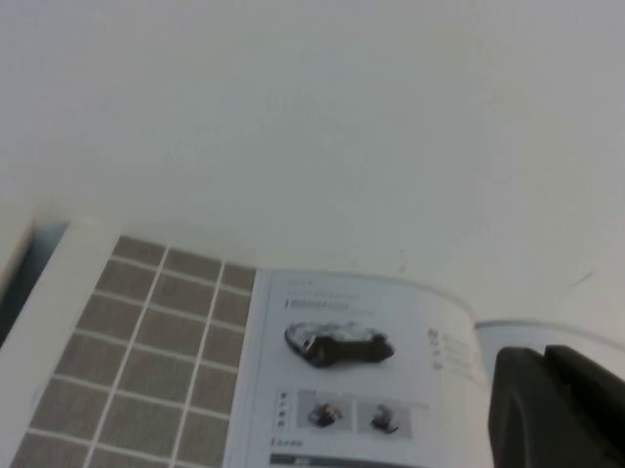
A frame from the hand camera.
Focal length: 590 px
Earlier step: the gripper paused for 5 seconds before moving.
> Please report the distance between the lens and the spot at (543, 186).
43.1 cm.
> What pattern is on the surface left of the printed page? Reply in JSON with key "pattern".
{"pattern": "grid of squares"}
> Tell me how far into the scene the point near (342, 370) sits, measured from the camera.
47.9 cm.
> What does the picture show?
A wrist-camera view of a printed page with dark pictures on it, lying beside a grid of brownish-grey squares, with a dark gripper part at the lower right.
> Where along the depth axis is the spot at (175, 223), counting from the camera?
About 47.7 cm from the camera.
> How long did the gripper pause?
The gripper paused for 5 seconds.
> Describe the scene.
A glossy printed page with pictures of dark objects lies on a surface with a grid of brownish-grey squares and pale lines. Another pale sheet is partly visible to its right, and a plain pale area fills the upper part of the view. A dark gripper part shows at the lower right.
